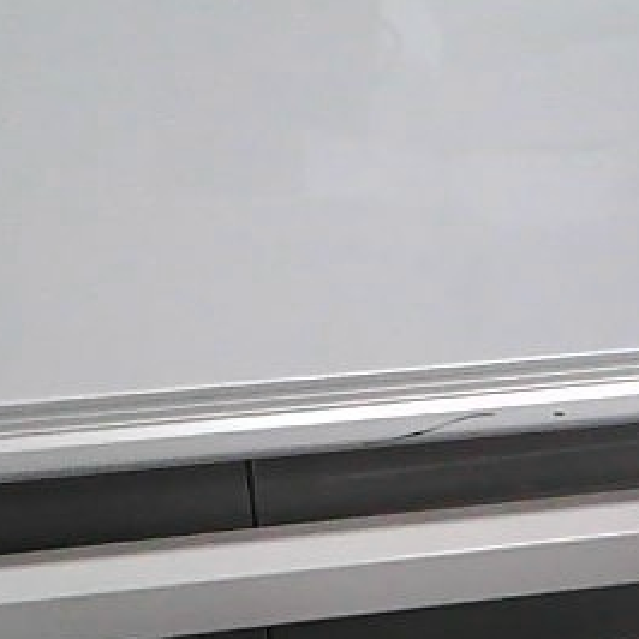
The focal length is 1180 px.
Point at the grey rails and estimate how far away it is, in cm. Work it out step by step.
Location: (436, 553)
Edge pixels: (477, 511), (487, 599)
Span in the image = √((487 − 477)² + (599 − 511)²) = 89 px
True span ≈ 2.3 cm
Distance from the camera = focal length × true span / span in the image = 1180 × 2.3 / 89 = 30.5 cm
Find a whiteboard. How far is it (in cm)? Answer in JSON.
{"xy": [318, 138], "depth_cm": 23.1}
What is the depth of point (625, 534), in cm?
30.4
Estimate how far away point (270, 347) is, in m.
0.258
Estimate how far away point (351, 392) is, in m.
0.265
